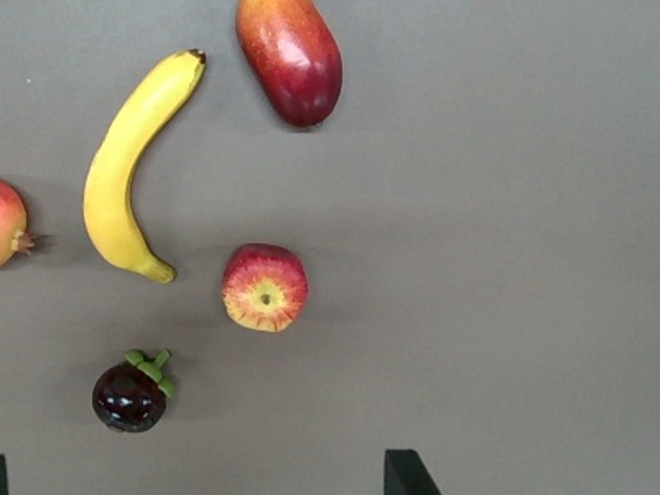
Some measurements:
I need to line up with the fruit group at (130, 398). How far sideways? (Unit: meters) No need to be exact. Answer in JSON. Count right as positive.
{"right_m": -0.08}
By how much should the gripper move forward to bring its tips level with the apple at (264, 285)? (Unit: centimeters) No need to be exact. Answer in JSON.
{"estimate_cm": 32}
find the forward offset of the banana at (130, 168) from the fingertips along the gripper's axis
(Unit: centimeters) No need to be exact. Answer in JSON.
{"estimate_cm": 35}
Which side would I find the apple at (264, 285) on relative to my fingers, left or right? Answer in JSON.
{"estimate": "right"}
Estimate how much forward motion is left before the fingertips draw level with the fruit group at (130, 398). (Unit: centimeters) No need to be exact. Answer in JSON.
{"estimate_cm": 35}
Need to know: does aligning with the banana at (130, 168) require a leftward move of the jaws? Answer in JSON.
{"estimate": true}
